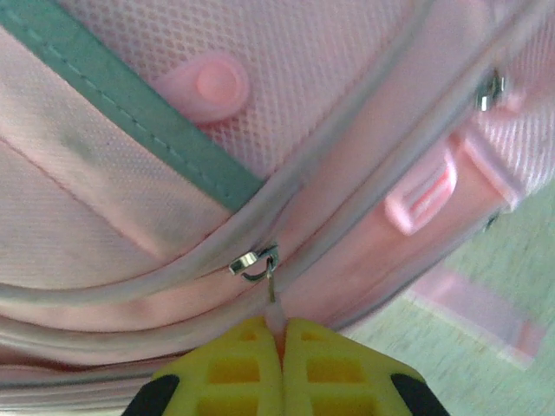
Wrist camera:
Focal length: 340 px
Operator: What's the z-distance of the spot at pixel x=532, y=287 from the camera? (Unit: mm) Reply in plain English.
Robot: The z-distance from the camera to the spot at pixel x=532, y=287 is 208 millimetres.
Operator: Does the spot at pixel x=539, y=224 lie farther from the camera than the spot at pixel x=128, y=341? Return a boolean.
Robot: true
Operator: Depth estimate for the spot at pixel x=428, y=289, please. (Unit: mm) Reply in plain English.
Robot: The estimated depth of the spot at pixel x=428, y=289 from the camera is 201 millimetres.
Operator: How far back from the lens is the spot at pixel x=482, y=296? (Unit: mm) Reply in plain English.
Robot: The camera's distance to the spot at pixel x=482, y=296 comes out to 205 millimetres.
